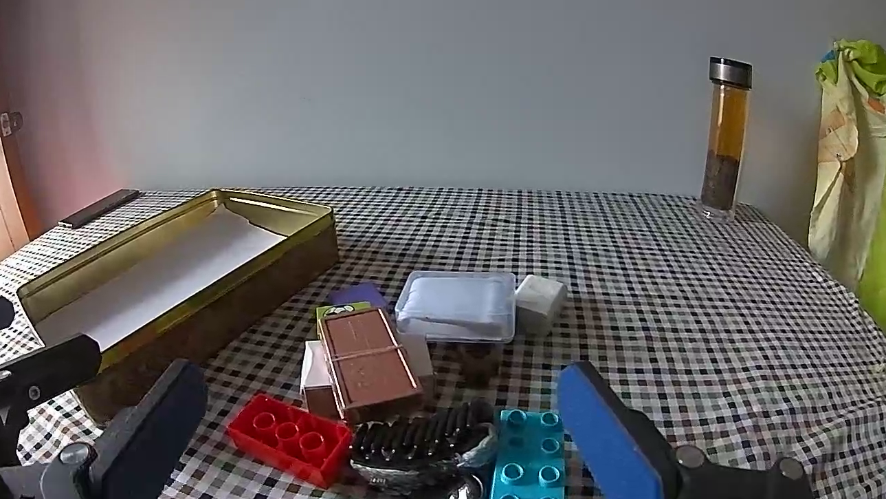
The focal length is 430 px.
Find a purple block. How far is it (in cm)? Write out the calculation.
Pixel: (367, 290)
Opposite edges: (332, 292), (382, 295)
Span in the image = √((382 - 332)² + (295 - 292)²) = 50 px
Physical span ≈ 4.0 cm
Distance = focal length × physical span / span in the image = 430 × 4.0 / 50 = 34.4 cm
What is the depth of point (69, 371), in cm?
11.6
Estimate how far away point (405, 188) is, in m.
0.615
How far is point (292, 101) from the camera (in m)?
0.635
